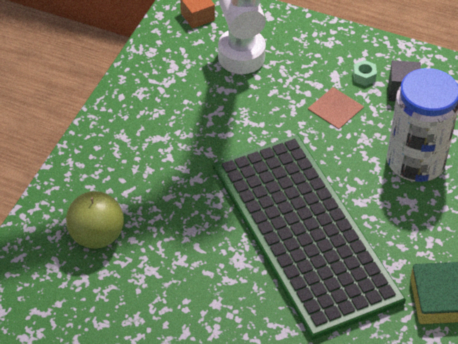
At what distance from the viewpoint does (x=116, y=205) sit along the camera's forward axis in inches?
58.02

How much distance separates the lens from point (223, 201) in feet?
5.085

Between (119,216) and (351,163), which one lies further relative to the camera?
(351,163)

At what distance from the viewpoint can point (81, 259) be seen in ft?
4.881

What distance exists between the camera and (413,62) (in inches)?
65.44

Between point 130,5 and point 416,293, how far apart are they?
4.735 feet

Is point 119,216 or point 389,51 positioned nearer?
point 119,216

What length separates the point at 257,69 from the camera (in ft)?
5.587

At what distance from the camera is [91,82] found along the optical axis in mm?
2684

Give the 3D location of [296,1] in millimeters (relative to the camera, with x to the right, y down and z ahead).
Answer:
(167, -423, 2867)

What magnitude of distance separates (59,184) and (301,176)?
328 mm

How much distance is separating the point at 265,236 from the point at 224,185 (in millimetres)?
106

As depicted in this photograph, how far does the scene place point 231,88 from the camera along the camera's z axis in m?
1.685

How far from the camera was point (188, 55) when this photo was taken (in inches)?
68.03

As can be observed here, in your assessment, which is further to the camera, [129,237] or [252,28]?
[252,28]

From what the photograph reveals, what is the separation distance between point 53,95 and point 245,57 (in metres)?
1.067

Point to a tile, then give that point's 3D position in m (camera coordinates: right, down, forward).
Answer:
(335,107), at (0.153, -0.092, 1.658)

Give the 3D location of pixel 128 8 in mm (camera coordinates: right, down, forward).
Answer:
(-235, -380, 2703)

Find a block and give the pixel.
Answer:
(197, 11)
